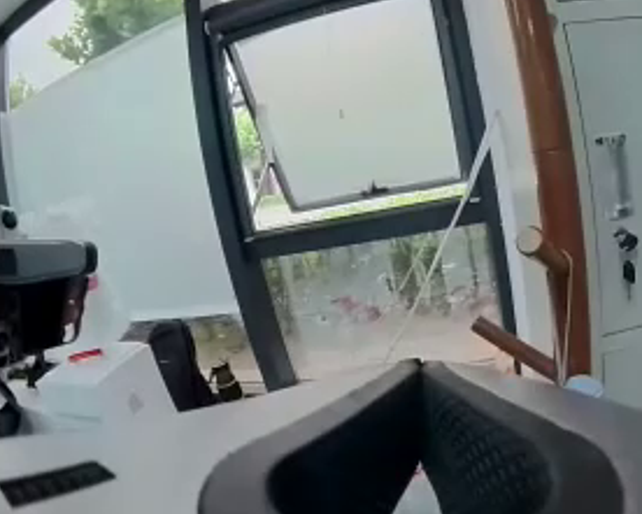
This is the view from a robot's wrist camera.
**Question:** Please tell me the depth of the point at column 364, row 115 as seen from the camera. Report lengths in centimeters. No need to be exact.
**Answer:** Approximately 131 centimeters.

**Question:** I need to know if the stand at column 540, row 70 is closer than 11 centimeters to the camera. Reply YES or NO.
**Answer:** NO

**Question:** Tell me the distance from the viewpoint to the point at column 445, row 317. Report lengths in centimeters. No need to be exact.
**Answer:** 138 centimeters, roughly.

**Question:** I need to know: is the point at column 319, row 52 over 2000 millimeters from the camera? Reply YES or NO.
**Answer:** NO

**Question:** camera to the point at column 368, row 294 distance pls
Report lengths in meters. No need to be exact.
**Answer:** The camera is 1.43 meters from the point at column 368, row 294.

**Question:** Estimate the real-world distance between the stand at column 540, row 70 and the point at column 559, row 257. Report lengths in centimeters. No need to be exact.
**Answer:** Close to 14 centimeters.

